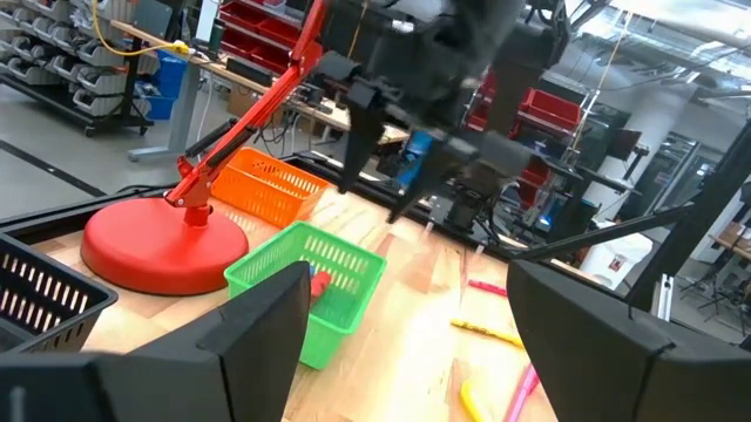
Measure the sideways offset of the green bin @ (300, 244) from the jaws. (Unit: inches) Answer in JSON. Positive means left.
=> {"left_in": 4.0}
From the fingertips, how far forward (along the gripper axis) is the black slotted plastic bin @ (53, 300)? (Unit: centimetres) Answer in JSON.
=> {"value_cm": 11.7}
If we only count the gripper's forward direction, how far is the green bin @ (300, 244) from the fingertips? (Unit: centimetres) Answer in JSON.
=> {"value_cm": 30.3}
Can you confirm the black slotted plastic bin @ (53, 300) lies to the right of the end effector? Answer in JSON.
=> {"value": false}
